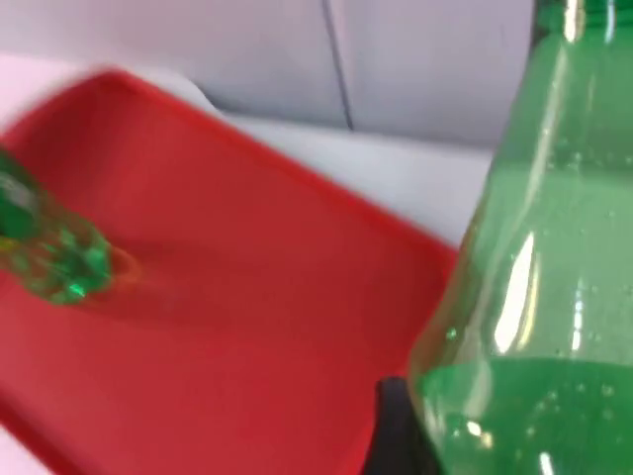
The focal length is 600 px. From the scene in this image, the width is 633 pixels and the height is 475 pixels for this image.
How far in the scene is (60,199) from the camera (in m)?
0.477

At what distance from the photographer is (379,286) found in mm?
404

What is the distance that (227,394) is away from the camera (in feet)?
1.297

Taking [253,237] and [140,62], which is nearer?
[253,237]

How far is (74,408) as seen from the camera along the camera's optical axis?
40.9cm

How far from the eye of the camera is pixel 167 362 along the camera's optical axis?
411mm

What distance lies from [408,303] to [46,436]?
0.255 metres

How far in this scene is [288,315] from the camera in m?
0.409

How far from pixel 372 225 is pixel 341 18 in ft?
0.443

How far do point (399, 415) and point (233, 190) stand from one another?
1.211 feet

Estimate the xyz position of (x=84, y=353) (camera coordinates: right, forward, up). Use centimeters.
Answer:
(-16.1, 42.3, -6.9)

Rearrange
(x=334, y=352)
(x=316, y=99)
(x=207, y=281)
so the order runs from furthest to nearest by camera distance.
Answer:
(x=316, y=99)
(x=207, y=281)
(x=334, y=352)

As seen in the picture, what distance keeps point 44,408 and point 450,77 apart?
1.160 ft

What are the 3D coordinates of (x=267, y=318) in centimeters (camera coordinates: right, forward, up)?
(-3.3, 41.1, -4.3)

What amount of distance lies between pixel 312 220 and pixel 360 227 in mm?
36

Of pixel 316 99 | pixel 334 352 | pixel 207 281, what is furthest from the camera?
pixel 316 99

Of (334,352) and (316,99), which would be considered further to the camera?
(316,99)

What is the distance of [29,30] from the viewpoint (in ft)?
1.628

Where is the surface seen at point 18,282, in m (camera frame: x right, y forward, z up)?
(-0.222, 0.455, -0.021)

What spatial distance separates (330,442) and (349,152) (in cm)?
21.1

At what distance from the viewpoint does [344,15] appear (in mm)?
380

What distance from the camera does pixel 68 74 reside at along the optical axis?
526mm
